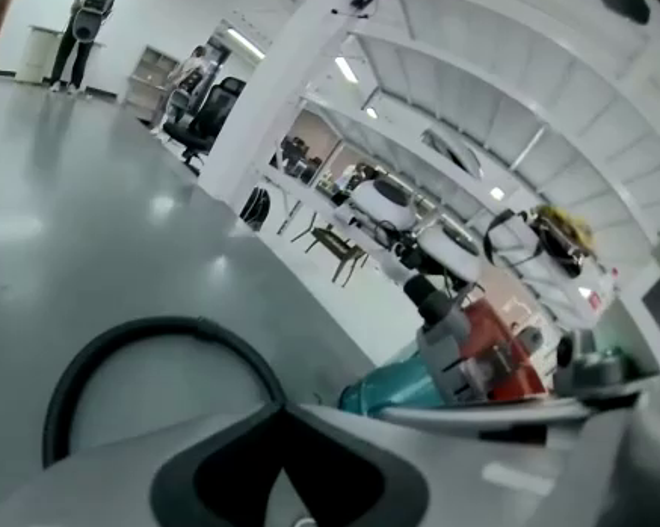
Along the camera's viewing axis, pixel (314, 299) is 0.932 m out.
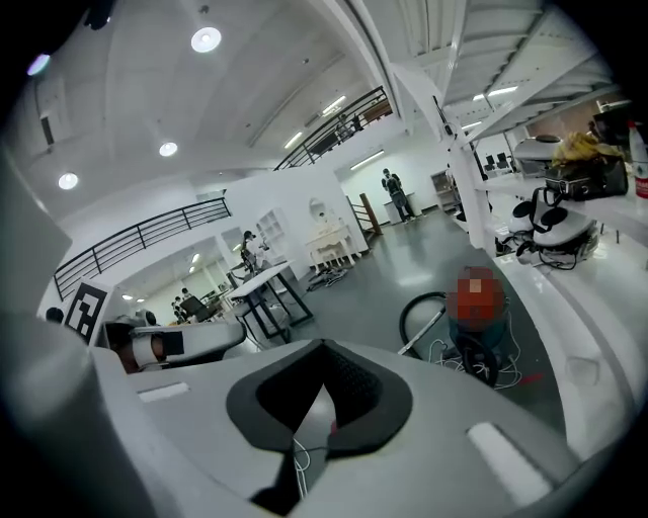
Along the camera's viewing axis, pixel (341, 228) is 2.884 m out.
